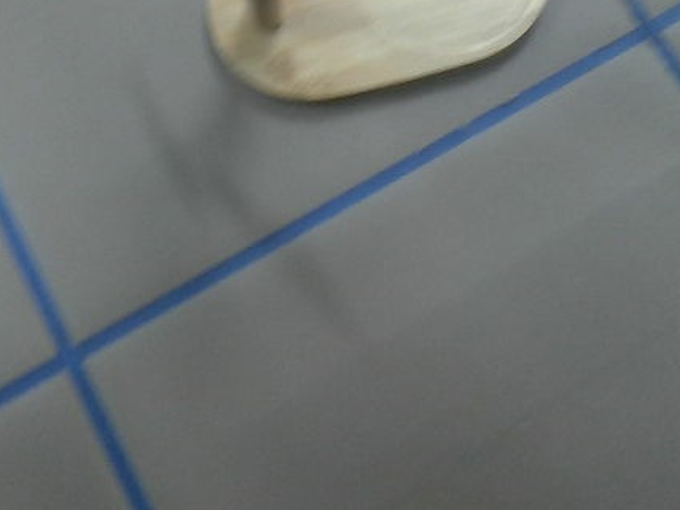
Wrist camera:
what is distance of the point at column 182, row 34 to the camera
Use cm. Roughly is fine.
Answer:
Roughly 46 centimetres
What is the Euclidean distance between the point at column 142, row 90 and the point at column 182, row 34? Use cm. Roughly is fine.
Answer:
Roughly 4 centimetres
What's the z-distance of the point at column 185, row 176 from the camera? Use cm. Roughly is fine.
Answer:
Roughly 44 centimetres
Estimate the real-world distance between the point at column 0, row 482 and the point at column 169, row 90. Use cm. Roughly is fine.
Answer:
Roughly 24 centimetres
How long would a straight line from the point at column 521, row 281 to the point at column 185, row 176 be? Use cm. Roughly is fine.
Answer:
Roughly 21 centimetres
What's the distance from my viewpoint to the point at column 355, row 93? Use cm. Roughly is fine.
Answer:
Roughly 45 centimetres
